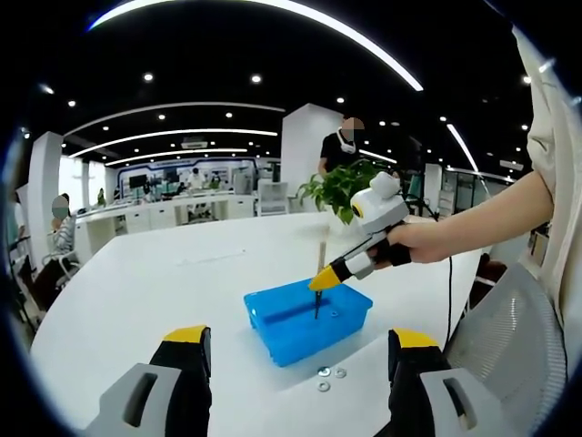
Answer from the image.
1. Which object lies further away from the lens, the surface at column 446, row 180 or the surface at column 388, row 120?
the surface at column 446, row 180
2. Is the surface at column 195, row 317 nearer to the camera than the surface at column 185, row 211, or the other way round?
the surface at column 195, row 317
3. Distance of the surface at column 442, row 167 from the lens?
4.09 m
4. The surface at column 388, row 120 to the surface at column 195, row 317, how far?
4.33 m
5. In three-dimensional space, how far apart are the surface at column 296, row 121 and the surface at column 320, row 193?
3.10 m
